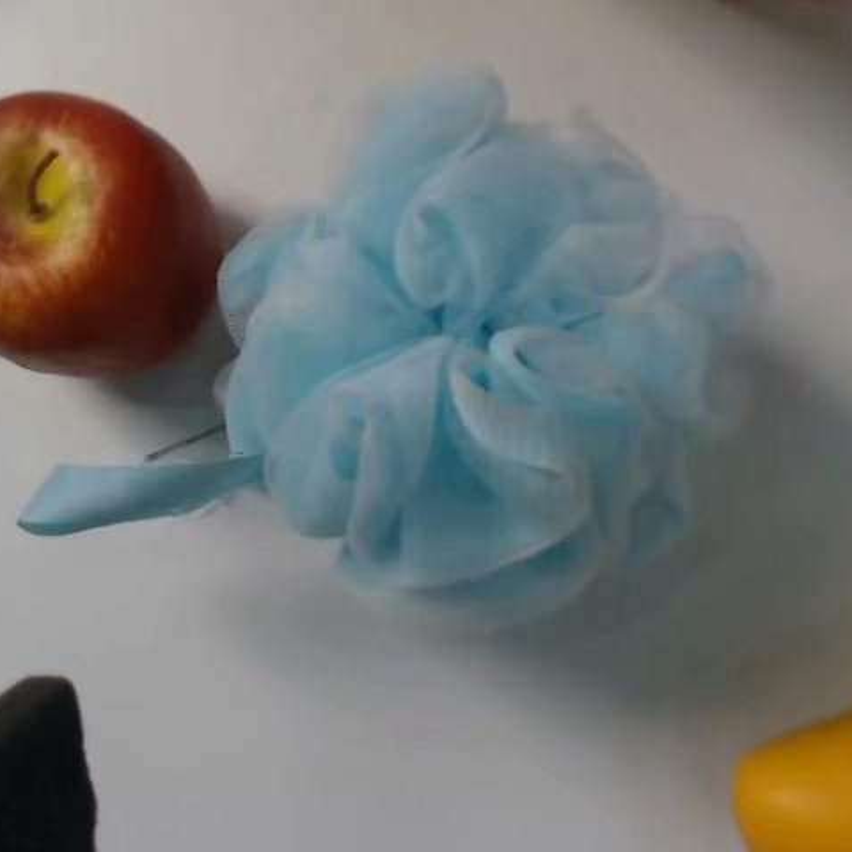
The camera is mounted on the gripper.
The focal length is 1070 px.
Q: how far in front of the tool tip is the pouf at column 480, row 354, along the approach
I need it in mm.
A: Something like 127 mm.
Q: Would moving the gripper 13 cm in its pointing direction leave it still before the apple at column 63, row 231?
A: Yes
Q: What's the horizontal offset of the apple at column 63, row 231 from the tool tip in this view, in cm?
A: Looks like 10.8 cm left.
